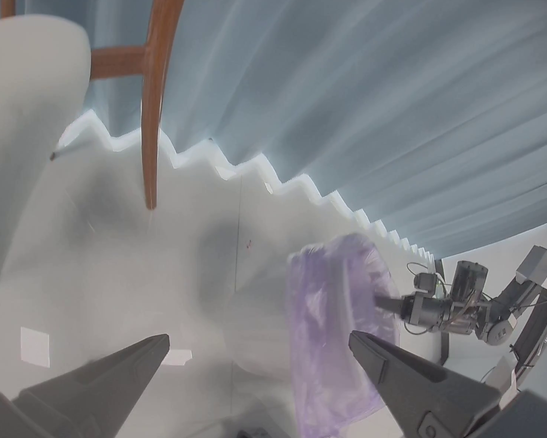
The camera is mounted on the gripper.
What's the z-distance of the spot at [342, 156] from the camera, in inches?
28.0 inches
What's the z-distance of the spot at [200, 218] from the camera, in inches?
21.0 inches
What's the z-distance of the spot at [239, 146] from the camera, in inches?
22.4 inches
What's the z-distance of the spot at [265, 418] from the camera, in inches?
15.0 inches
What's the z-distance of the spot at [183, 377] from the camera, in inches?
13.2 inches
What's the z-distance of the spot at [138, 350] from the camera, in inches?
2.3 inches
